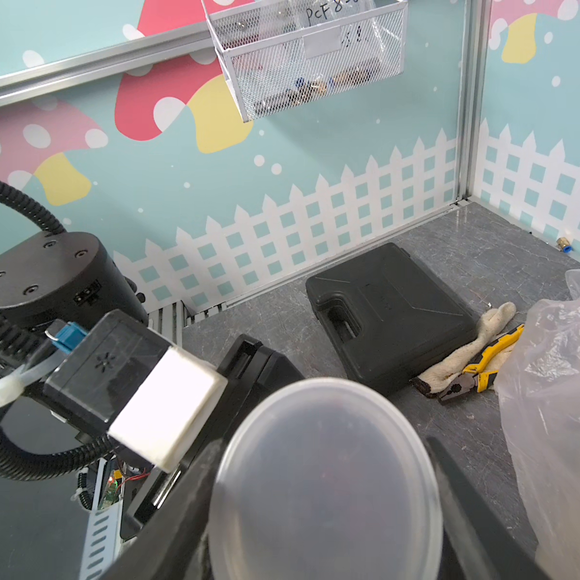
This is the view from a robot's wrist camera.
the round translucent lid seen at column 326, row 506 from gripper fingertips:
1.5 centimetres
